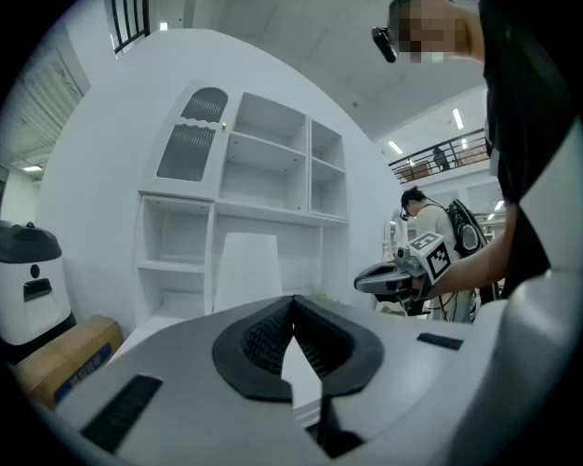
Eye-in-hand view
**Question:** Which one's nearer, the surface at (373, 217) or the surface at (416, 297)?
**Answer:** Between the surface at (373, 217) and the surface at (416, 297), the one more in the foreground is the surface at (416, 297).

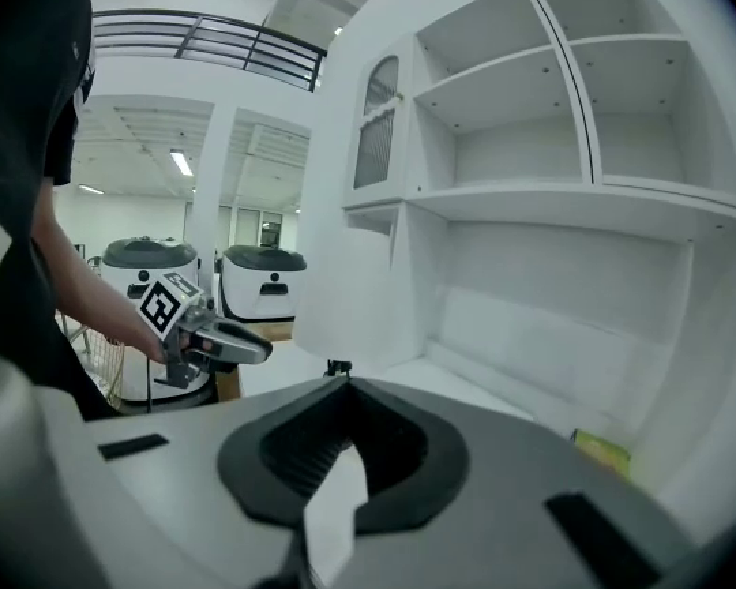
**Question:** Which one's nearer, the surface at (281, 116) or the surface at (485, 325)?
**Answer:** Between the surface at (281, 116) and the surface at (485, 325), the one more in the foreground is the surface at (485, 325).

